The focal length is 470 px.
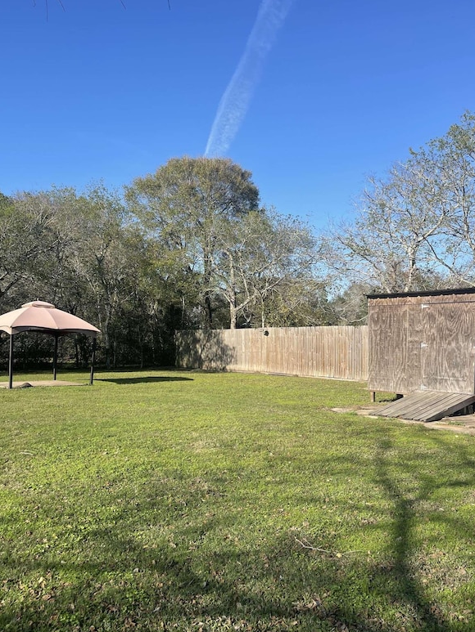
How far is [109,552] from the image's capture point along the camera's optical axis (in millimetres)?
2830

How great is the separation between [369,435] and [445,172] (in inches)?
509

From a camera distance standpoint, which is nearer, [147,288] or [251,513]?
[251,513]

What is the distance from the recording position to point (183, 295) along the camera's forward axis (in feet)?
79.1

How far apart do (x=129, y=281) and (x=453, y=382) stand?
56.0ft

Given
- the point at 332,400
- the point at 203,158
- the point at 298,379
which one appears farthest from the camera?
the point at 203,158

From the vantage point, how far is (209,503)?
362cm

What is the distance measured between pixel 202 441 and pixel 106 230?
1742 centimetres

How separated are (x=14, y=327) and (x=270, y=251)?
12531 millimetres

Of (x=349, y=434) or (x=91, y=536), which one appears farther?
(x=349, y=434)

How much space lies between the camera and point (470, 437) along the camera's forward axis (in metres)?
6.37

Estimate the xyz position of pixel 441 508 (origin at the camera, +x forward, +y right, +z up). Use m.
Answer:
(3.56, 1.54, -1.45)

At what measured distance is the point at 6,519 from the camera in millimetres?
3303

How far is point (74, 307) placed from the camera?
828 inches

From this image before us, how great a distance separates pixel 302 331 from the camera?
17724 millimetres

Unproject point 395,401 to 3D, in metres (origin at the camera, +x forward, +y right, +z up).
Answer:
(8.73, 2.92, -1.59)

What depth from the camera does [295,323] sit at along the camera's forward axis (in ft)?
70.0

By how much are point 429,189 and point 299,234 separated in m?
6.28

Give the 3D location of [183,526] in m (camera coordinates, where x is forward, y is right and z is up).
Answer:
(3.19, -0.37, -1.44)

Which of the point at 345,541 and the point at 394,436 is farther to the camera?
the point at 394,436

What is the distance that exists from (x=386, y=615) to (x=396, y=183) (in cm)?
1690

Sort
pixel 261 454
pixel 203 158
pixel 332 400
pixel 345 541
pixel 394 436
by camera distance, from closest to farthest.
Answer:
1. pixel 345 541
2. pixel 261 454
3. pixel 394 436
4. pixel 332 400
5. pixel 203 158

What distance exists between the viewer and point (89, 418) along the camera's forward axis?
7.61 m
